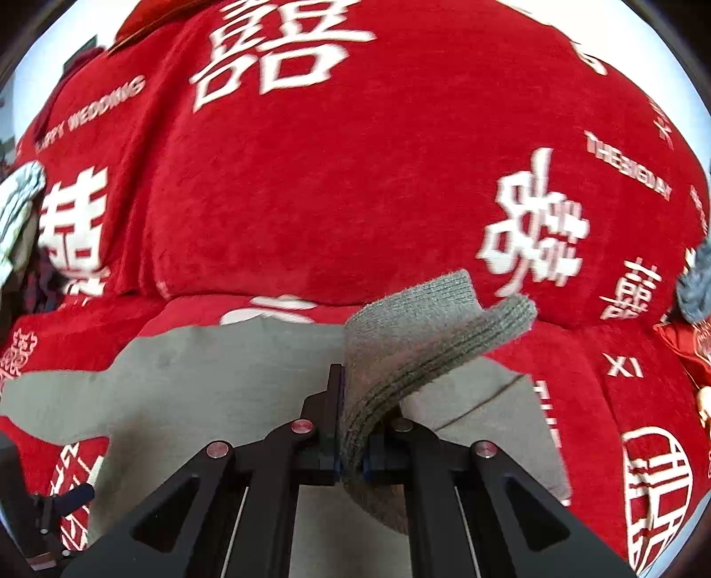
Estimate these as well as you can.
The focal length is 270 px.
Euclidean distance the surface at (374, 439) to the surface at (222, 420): 21.6 cm
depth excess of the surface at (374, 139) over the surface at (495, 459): 20.4 cm
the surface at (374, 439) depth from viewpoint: 7.9 cm
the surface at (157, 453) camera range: 18.9 cm
